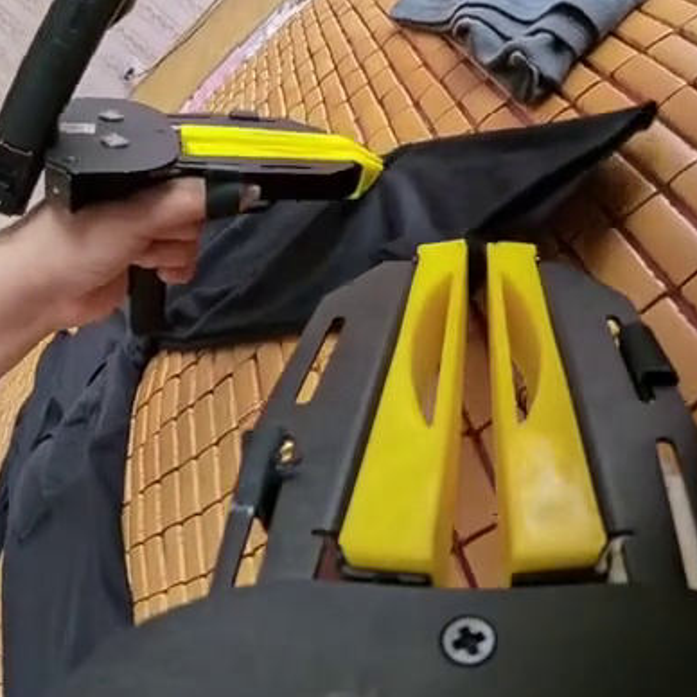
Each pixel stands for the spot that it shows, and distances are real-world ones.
Measured point to point, the point at (545, 478) and the point at (590, 18) are 31.8 cm apart.
Between the point at (329, 44) and the point at (545, 478), the more distant from the lens is the point at (329, 44).
The point at (175, 458) lies at a distance from the point at (31, 70) of about 32.3 cm.
distance from the point at (577, 480) to the point at (329, 44) is roughly 66.5 cm
